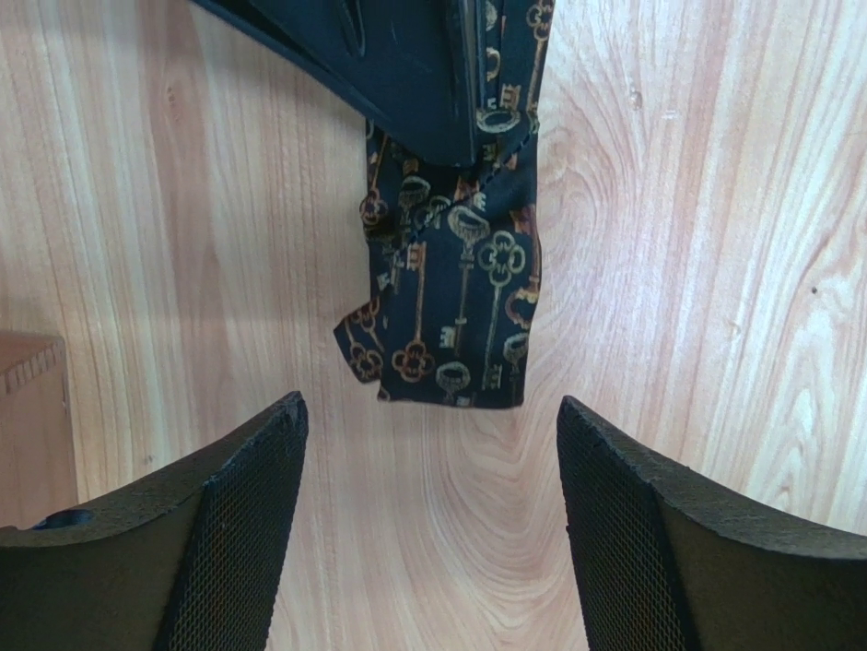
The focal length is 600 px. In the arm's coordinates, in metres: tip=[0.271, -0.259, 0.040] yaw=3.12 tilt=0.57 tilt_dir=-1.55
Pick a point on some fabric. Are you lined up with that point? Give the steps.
Fabric: at (436, 337)
Going straight down, the gripper lands at: (435, 367)
Error right in the image ≈ 0.002 m
Error up in the image ≈ 0.020 m
Image right, in the arm's axes = (cos(yaw), sin(yaw)) = (cos(3.12), sin(3.12)) = (-1.000, 0.022)
Image up, in the arm's axes = (-sin(yaw), cos(yaw)) = (-0.022, -1.000)
Move = error right × image right + error up × image up = 0.002 × (-1.000, 0.022) + 0.020 × (-0.022, -1.000) = (-0.002, -0.020) m
Target = tip + move = (0.271, -0.259) + (-0.002, -0.020) = (0.269, -0.279) m
Length of the move = √((-0.002)² + (-0.020)²) = 0.02010 m
Lined up (within 0.02 m)? 0.02010 ≥ 0.02, so no
